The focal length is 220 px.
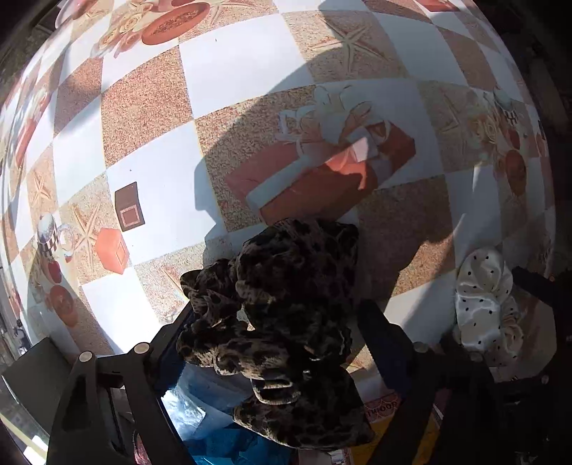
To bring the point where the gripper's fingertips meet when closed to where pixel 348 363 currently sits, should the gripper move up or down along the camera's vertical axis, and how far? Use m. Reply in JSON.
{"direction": "down", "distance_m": 0.043}

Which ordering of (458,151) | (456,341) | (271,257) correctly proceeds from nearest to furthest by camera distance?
(271,257) < (458,151) < (456,341)

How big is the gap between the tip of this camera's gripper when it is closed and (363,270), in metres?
0.053

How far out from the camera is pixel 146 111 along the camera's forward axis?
0.092m

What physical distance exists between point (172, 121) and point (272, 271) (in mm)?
95

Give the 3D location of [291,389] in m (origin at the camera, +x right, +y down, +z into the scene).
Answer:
(0.004, 0.050, 0.064)

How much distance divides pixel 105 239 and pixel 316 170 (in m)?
0.131

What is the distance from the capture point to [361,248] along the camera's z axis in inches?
4.29

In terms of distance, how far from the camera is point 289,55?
0.088 m

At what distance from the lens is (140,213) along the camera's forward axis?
103 millimetres

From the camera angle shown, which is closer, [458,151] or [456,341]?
[458,151]

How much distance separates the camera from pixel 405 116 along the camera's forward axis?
9.5 cm

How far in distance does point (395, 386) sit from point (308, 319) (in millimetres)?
44

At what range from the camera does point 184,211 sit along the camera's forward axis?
0.104m

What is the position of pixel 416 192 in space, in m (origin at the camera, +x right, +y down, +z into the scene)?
(0.076, -0.029, 0.104)

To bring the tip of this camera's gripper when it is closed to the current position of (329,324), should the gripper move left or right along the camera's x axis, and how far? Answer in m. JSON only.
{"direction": "right", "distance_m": 0.019}

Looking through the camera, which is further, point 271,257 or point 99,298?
point 99,298

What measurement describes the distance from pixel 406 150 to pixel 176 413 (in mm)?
202

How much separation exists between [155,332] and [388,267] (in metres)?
0.148

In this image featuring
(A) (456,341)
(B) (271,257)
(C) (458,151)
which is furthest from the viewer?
(A) (456,341)

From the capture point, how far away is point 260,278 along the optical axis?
7.4cm

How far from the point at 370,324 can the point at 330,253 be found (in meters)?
0.038

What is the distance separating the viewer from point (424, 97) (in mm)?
92

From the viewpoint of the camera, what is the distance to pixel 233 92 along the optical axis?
93 mm

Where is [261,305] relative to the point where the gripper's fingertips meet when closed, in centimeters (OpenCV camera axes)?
(-0.6, -1.4, -5.9)

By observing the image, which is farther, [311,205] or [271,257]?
[311,205]

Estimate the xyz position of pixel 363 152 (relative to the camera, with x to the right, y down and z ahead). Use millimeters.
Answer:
(42, -47, 100)
